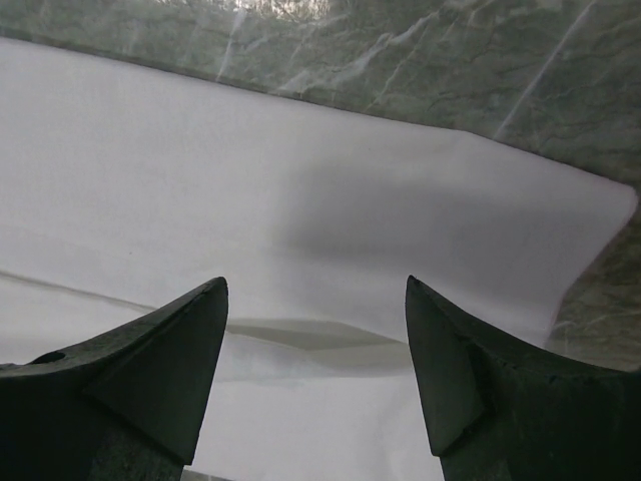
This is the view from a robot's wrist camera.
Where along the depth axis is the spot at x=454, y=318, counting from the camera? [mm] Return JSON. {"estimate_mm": 99}
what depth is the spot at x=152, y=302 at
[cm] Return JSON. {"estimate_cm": 21.1}
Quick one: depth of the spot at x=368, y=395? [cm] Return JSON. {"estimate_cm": 21.6}
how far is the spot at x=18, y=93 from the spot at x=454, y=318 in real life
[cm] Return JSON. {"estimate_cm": 20.1}
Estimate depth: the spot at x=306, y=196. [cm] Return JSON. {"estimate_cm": 17.3}
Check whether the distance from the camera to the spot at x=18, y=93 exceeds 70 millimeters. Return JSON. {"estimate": true}
